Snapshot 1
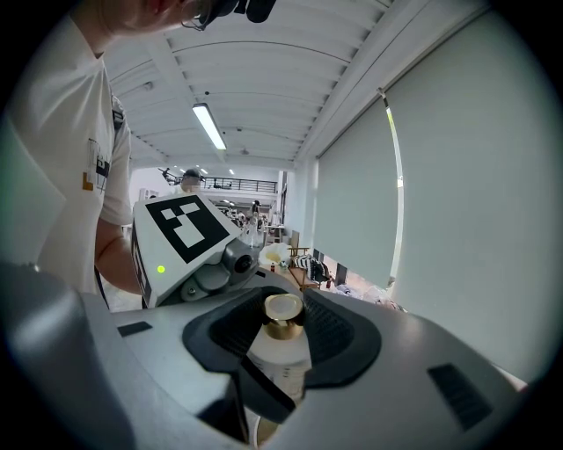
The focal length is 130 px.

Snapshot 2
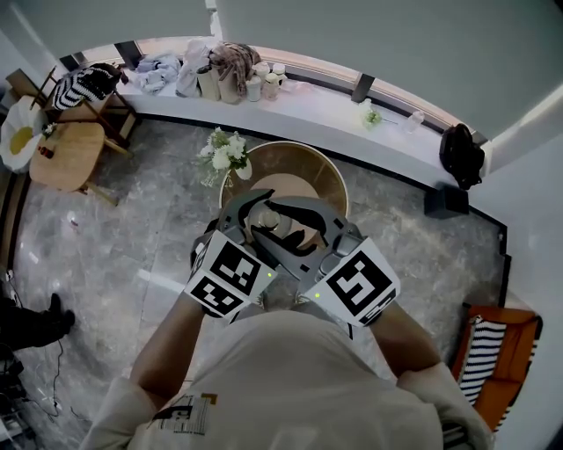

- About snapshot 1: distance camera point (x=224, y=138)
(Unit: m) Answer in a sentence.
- It's 2.44 metres away.
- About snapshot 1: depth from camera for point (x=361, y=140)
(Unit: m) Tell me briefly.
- Estimated at 1.24 metres.
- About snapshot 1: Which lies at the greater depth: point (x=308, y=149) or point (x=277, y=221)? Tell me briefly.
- Farther: point (x=277, y=221)
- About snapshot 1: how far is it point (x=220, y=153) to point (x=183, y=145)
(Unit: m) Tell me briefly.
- Close to 1.05 metres.
